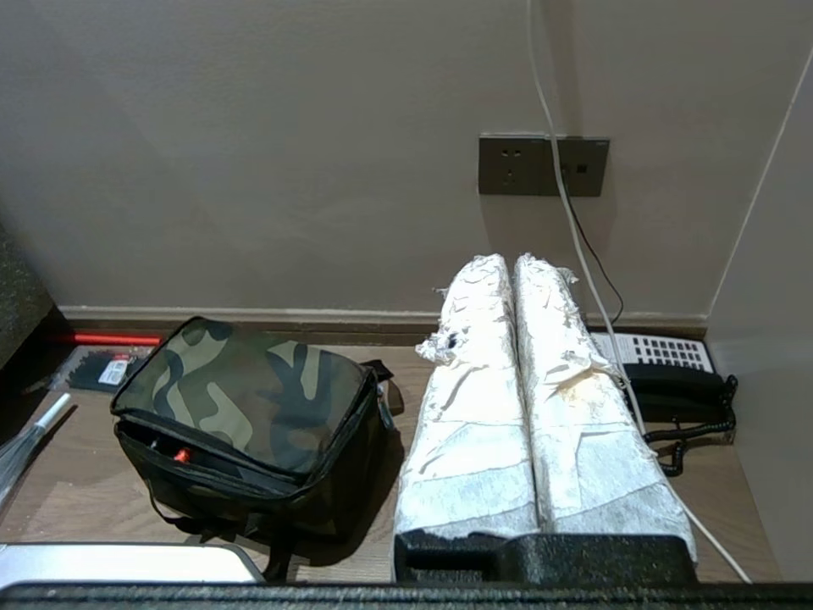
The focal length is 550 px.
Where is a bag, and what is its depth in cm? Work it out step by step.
Location: (255, 430)
Opposite edges: (112, 403), (377, 470)
Size in the image = √((377 − 112)² + (470 − 403)²) = 273 px
Actual size ≈ 36.1 cm
Distance = focal length × actual size / size in the image = 550 × 36.1 / 273 = 72.7 cm
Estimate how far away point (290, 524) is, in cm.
69.1
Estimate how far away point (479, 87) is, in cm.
69.7
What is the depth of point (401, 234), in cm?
85.7
